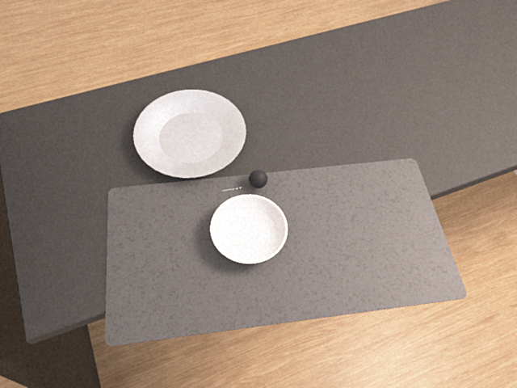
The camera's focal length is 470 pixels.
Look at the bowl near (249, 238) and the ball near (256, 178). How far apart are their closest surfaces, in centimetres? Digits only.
3.0
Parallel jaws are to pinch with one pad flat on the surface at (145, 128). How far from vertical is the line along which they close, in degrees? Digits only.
25
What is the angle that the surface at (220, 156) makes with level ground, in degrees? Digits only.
22
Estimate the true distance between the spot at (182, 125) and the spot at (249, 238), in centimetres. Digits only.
32.0
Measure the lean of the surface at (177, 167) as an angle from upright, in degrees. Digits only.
67
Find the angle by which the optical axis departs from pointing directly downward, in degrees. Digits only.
31
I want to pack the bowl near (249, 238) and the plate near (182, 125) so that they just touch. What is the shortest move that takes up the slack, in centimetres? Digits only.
7.7
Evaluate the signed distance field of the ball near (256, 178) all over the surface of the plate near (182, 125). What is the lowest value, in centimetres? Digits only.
5.0
